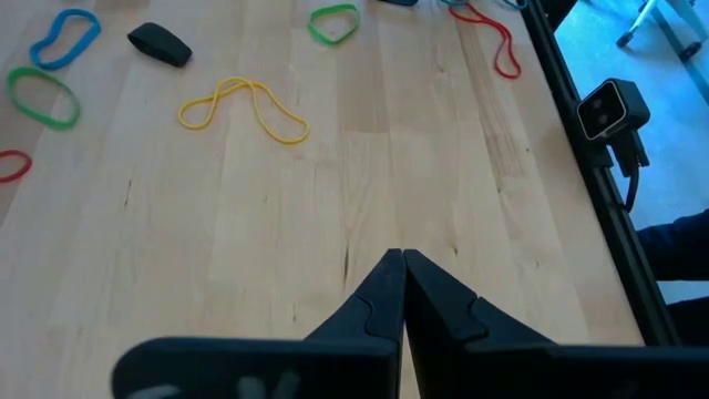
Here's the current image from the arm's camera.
Q1. For this image, is pixel (605, 21) less than 100 centimeters away from the camera?
A1. nope

Q2. What is the depth value of pixel (610, 151), in cm? A rough figure will do. Number only.
A2. 35

Q3. When you look at this photo, can you tell me which of the two, pixel (425, 96) or pixel (136, 336), is positioned farther away from the camera that took it?
A3. pixel (425, 96)

Q4. does the camera sit more than 10 centimeters from pixel (98, 245)
A4. yep

Q5. What's the spatial distance between pixel (637, 258) and pixel (136, 336), in cm? A rough figure will do. Number only.
A5. 39

Q6. Does pixel (637, 258) appear closer to the camera than pixel (203, 306) in this picture?
A6. nope

Q7. How far are pixel (610, 151) and pixel (203, 306) from each other, in cm? A rough figure will do. Number only.
A7. 39

